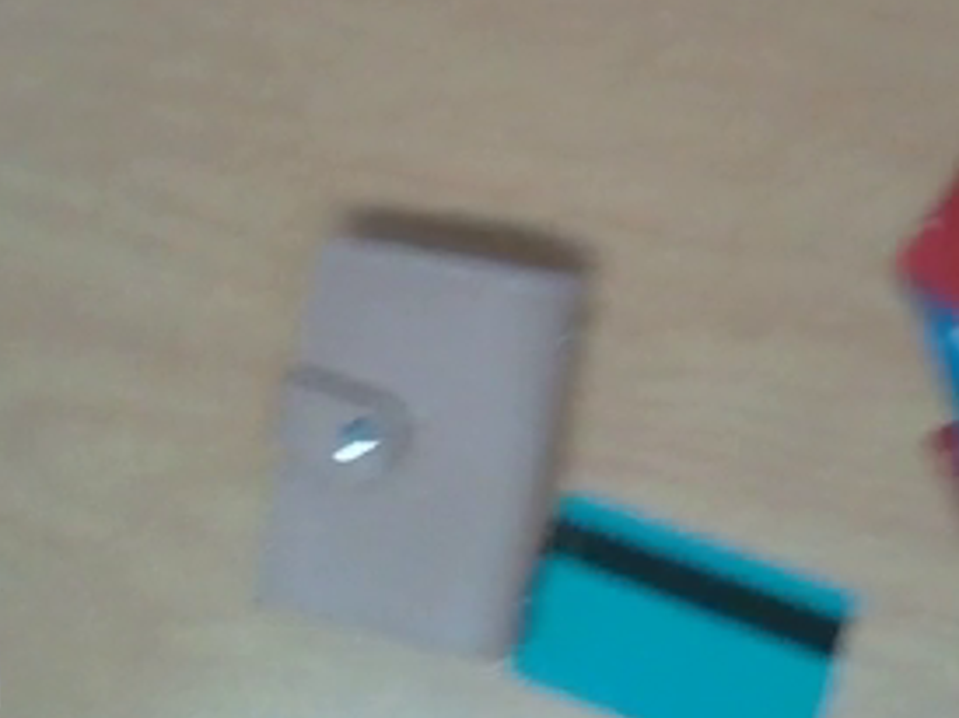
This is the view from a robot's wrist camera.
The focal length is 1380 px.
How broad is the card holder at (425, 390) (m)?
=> 0.077m.
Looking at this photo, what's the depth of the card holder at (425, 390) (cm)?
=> 38.1cm.
